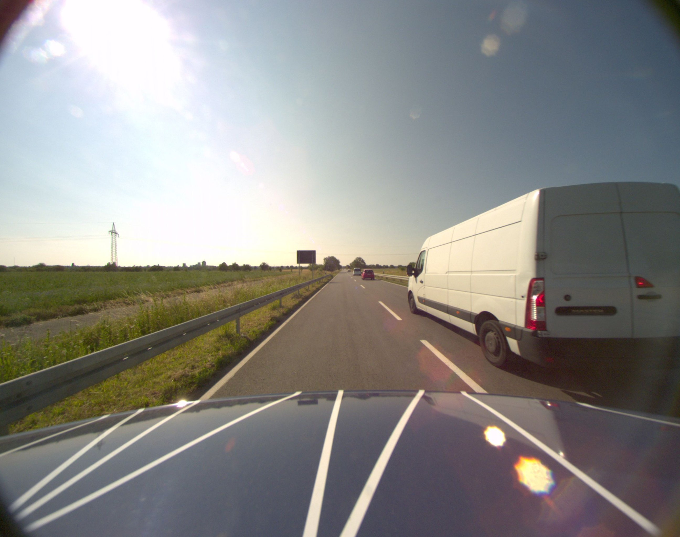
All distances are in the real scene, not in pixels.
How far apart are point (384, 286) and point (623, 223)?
64.6 feet

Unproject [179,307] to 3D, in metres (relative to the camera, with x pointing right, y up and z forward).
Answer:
(-4.44, -1.00, 6.56)

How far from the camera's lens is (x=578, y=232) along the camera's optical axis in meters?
2.26

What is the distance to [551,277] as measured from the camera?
2.50 meters

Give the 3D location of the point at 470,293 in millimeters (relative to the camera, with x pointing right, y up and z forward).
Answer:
(2193, -383, 4053)

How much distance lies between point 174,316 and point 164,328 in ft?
1.73

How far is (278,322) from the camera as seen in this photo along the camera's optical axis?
7302 mm

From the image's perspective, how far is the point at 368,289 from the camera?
18529 mm

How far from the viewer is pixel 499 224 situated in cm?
348

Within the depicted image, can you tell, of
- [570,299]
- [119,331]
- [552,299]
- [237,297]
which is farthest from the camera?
[237,297]

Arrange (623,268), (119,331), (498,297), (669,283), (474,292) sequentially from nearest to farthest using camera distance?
(669,283), (623,268), (498,297), (474,292), (119,331)

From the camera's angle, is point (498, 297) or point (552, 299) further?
point (498, 297)

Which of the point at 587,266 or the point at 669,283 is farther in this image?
the point at 587,266

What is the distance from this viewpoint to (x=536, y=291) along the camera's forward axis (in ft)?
8.81

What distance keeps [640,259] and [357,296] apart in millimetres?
12565

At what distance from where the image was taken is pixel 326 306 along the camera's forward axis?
10.7m

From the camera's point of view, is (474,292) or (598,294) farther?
(474,292)

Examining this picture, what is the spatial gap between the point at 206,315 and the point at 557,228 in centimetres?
900

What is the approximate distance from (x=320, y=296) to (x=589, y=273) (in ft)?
43.3

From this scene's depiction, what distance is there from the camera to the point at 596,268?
6.81 ft

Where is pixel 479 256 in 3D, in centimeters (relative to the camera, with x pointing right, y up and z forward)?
(226, 25, 391)

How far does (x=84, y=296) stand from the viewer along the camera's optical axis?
1065 cm

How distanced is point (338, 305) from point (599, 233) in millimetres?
9352
